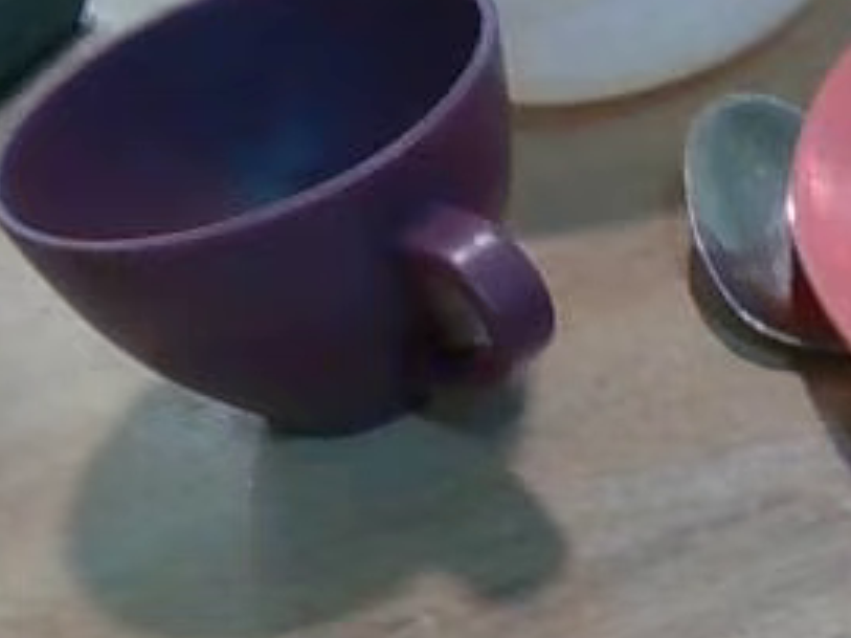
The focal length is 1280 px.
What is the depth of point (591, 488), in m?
0.23
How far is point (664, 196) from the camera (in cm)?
29.1
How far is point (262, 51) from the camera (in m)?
0.27
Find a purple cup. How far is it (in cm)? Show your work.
Location: (221, 237)
Edge pixels: (28, 255), (505, 163)
Size in the image = √((505 - 28)² + (255 - 163)²) = 486 px
True size ≈ 8.3 cm
Distance = focal length × true size / size in the image = 1280 × 8.3 / 486 = 21.9 cm
